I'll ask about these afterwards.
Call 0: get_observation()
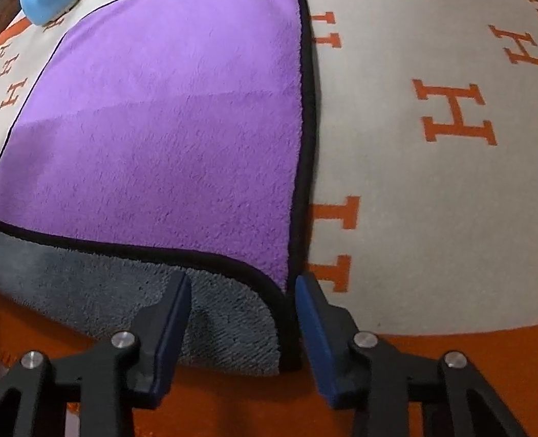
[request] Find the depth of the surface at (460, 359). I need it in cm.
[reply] Roughly 6.8 cm
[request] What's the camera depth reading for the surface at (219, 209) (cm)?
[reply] Roughly 15.4 cm
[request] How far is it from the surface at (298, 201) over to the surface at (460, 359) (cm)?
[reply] Roughly 10.0 cm
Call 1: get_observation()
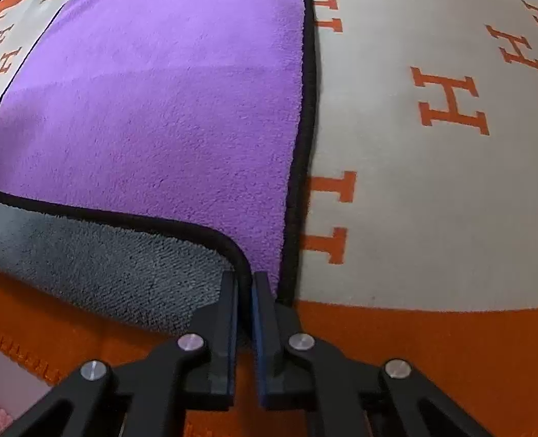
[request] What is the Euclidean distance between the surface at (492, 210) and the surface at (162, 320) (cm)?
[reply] Roughly 16.7 cm
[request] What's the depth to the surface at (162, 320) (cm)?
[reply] Roughly 11.9 cm
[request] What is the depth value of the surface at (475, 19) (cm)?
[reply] Roughly 17.6 cm
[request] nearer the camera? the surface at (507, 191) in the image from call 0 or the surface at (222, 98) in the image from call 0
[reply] The surface at (507, 191) in the image from call 0
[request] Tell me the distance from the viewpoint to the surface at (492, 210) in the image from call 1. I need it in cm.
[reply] Roughly 13.4 cm
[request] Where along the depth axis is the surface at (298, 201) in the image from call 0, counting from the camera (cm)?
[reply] Roughly 14.7 cm
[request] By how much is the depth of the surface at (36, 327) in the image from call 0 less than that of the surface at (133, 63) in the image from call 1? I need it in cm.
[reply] 3.1 cm
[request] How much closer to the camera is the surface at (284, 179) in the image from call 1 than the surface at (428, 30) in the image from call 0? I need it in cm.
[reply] 2.6 cm
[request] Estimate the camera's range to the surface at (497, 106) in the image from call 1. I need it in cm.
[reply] Roughly 15.1 cm
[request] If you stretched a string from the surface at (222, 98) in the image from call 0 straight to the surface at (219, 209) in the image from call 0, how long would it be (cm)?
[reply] Roughly 7.2 cm
